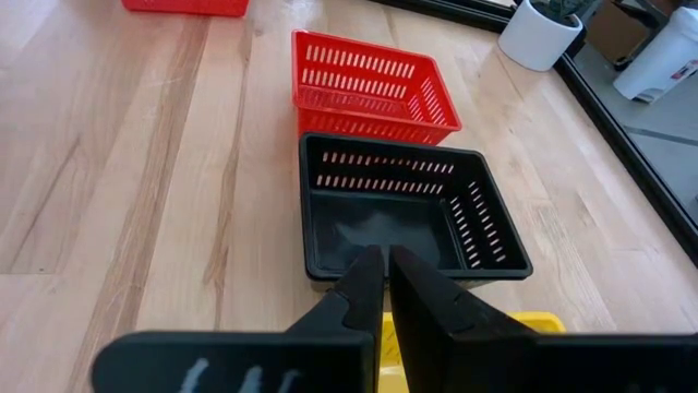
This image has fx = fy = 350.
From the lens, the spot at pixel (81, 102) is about 28.6 cm away.
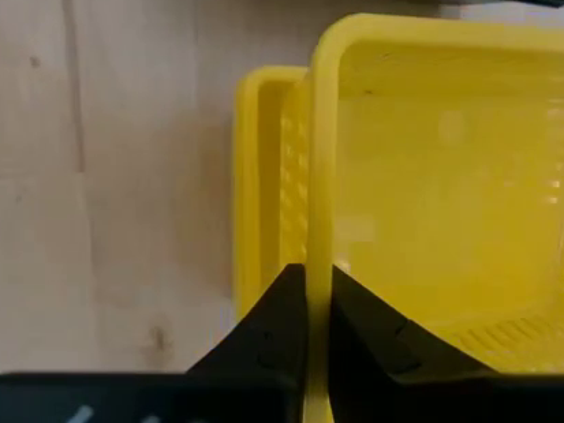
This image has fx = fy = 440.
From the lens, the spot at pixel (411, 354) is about 6.4 cm away.
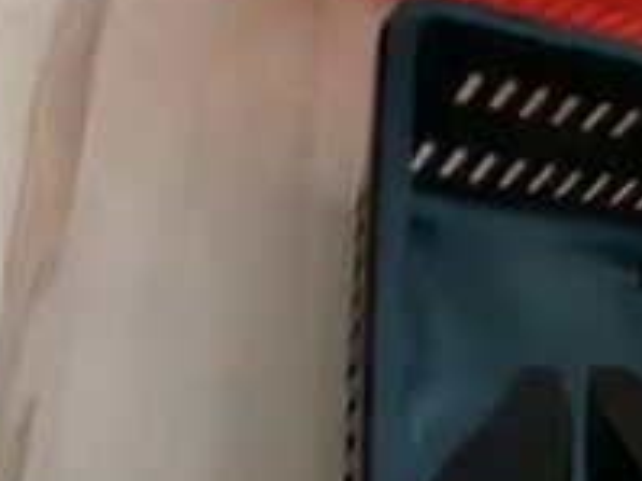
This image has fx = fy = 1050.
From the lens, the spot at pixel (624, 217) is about 23.3 cm away.
